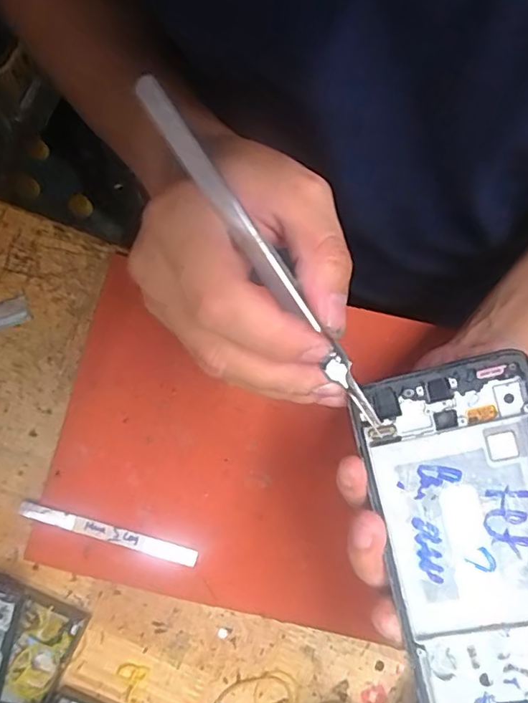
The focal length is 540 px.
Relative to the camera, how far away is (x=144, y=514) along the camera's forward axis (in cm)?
34.1

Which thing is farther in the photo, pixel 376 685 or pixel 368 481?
pixel 376 685

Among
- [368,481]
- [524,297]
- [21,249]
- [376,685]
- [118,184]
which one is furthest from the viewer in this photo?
[118,184]

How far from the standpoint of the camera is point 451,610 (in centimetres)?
21.0

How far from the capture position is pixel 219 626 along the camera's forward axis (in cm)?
33.2

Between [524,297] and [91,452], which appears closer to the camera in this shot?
[524,297]

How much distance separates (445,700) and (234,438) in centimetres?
18.7

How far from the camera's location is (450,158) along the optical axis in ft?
0.931

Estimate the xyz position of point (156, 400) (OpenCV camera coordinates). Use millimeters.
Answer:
(-69, 32, 355)

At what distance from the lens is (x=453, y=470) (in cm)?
21.4

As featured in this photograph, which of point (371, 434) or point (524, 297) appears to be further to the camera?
point (524, 297)

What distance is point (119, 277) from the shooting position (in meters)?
0.370

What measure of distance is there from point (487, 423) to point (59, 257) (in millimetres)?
298

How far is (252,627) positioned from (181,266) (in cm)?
24.5

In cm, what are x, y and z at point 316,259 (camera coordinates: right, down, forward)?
(2.1, -3.5, 20.9)

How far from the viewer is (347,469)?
220 millimetres

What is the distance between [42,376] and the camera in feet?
1.200

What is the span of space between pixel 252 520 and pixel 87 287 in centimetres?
19.0

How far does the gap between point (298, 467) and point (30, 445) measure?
17.3 centimetres

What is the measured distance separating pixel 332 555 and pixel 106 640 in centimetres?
14.8

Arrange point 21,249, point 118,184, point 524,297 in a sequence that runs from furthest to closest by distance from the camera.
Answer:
point 118,184 → point 21,249 → point 524,297

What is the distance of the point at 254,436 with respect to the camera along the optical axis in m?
0.348

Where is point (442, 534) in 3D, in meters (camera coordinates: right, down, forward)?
(0.073, 0.075, 0.213)
